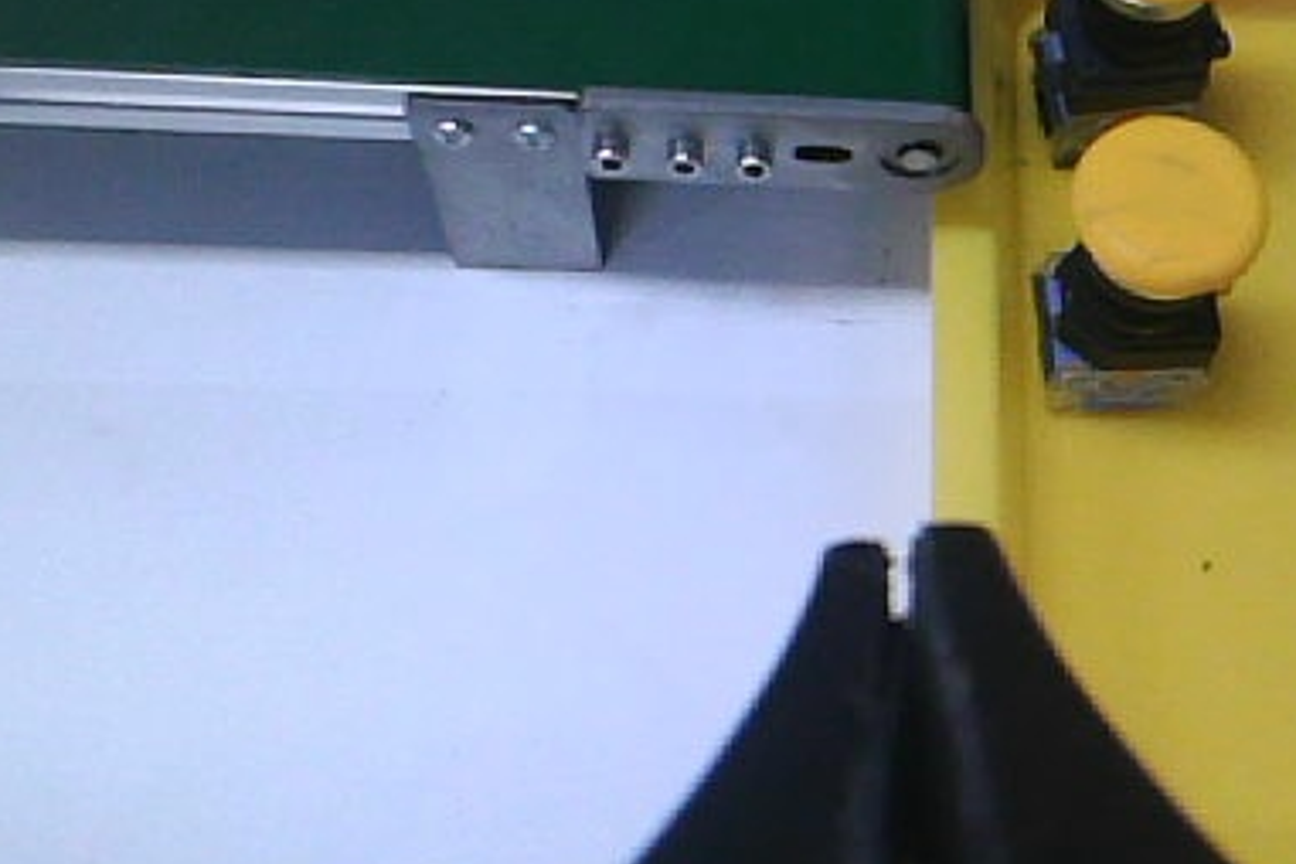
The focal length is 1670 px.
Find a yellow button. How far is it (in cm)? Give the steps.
Location: (1168, 198)
Endpoints: (1073, 207), (1267, 207)
Size in the image = 1267 - 1073 = 194 px
Physical size ~ 3.7 cm
Distance from the camera = focal length * physical size / size in the image = 1670 * 3.7 / 194 = 31.9 cm
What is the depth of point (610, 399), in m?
0.371
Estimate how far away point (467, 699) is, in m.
0.336
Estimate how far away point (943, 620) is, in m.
0.097
